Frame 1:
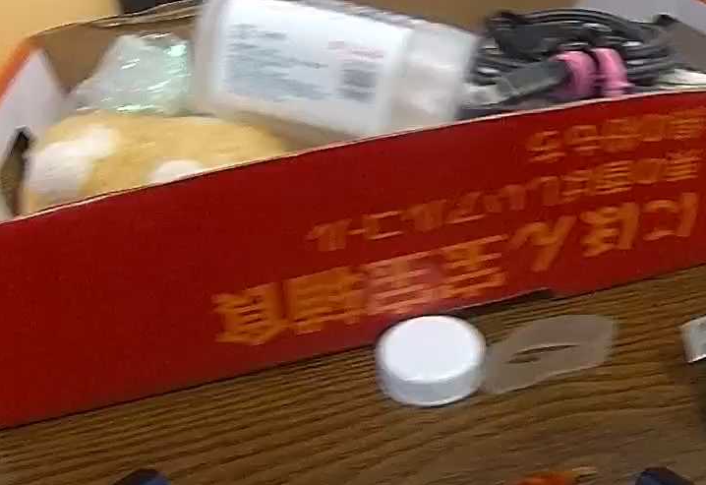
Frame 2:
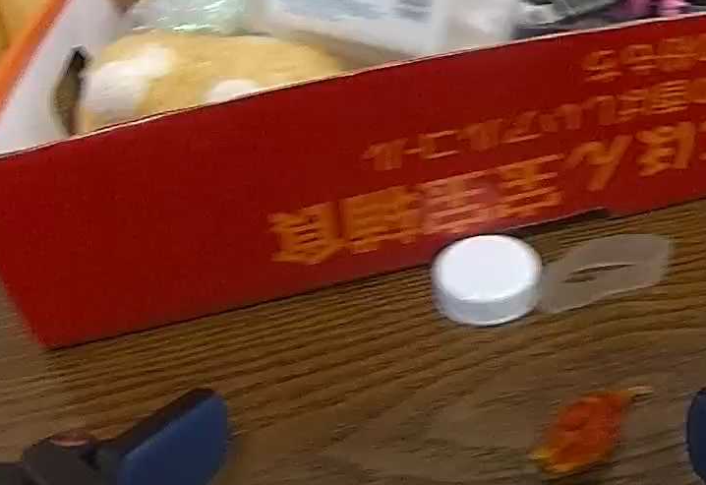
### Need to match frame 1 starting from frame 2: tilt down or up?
Up.

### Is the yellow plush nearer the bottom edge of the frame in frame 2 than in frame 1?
No.

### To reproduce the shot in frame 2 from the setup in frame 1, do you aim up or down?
Down.

